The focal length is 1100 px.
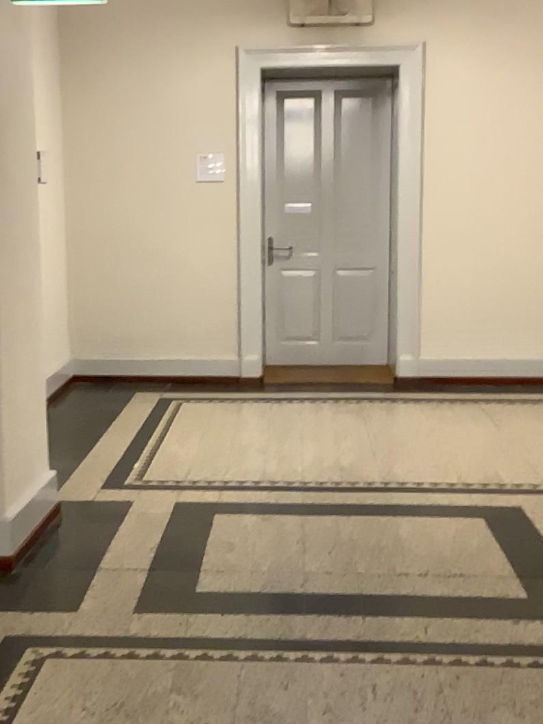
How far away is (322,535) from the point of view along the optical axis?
15.2ft

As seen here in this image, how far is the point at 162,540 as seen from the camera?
4560 millimetres

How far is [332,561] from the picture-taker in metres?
4.35

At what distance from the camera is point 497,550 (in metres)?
4.47

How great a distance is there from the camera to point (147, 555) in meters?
4.39
